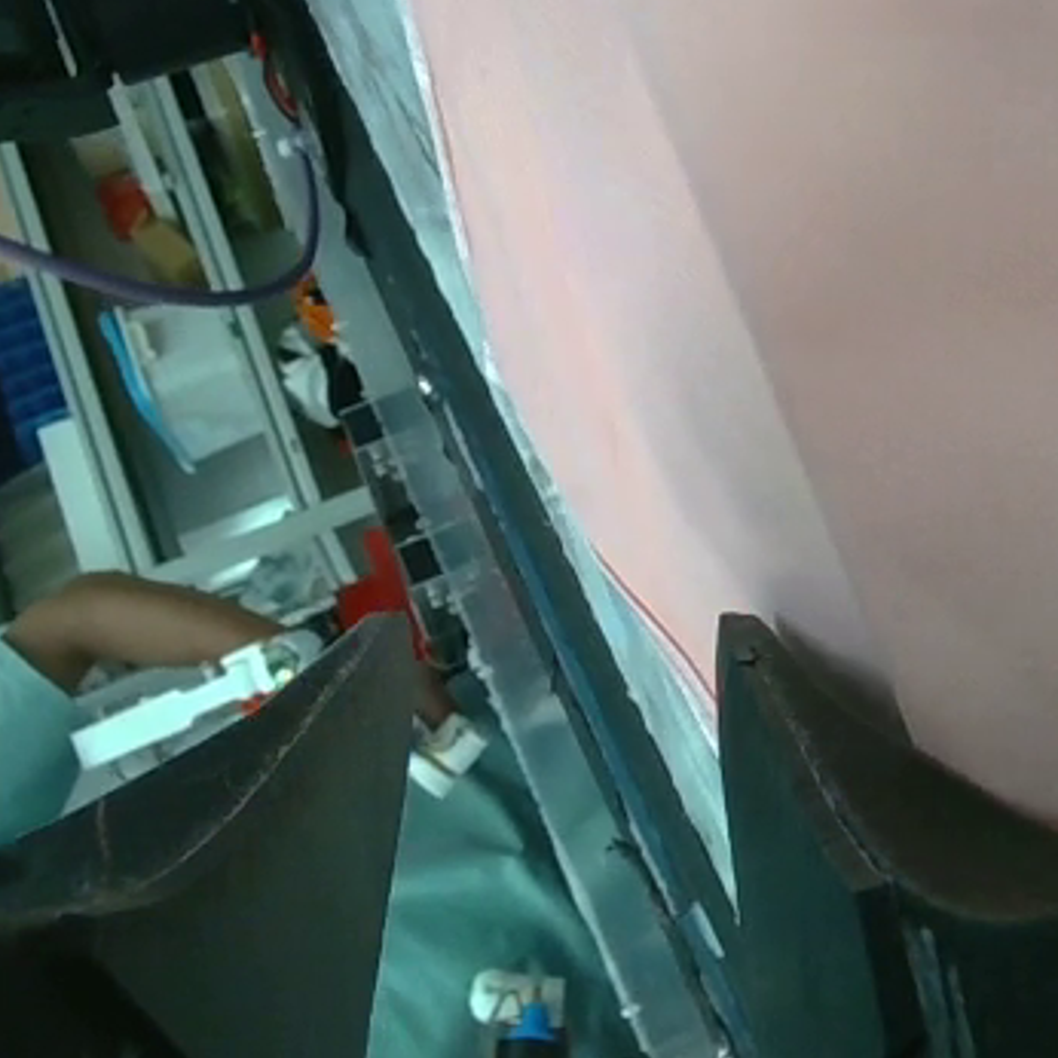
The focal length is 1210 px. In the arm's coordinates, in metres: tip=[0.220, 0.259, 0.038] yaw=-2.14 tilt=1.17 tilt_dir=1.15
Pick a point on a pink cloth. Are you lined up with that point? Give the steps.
Pink cloth: pixel (1019, 169)
Where the gripper would land, going straight down: (735, 571)
Error right in the image ≈ 0.023 m
Error up in the image ≈ 0.087 m
Image right, in the arm's axes = (cos(yaw), sin(yaw)) = (cos(-2.14), sin(-2.14)) = (-0.539, -0.842)
Image up, in the arm's axes = (-sin(yaw), cos(yaw)) = (0.842, -0.539)
Move = error right * image right + error up * image up = 0.023 * (-0.539, -0.842) + 0.087 * (0.842, -0.539) = (0.061, -0.066) m
Target = tip + move = (0.220, 0.259) + (0.061, -0.066) = (0.281, 0.193) m
Length of the move = sqrt(0.061^2 + (-0.066)^2) = 0.090 m
Lined up (within 0.02 m)? 0.090 >= 0.02, so no
